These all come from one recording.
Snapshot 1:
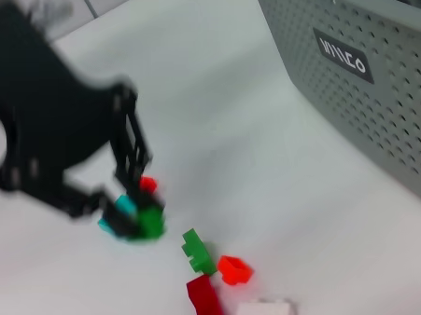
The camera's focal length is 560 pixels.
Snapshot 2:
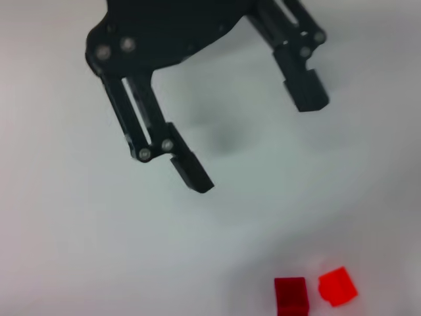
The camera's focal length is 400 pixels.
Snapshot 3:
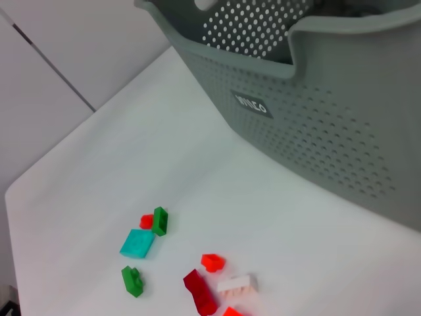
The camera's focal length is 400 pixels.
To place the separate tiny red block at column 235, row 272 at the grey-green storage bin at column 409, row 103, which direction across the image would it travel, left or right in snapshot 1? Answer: Right
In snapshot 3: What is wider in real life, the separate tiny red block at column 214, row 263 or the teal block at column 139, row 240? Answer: The teal block
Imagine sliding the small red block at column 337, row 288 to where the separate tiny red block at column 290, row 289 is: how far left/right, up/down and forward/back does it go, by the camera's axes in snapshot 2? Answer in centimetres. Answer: Left: 2.2 cm, down: 0.2 cm, forward: 0.3 cm
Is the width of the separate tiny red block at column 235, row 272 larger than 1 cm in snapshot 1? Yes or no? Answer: Yes
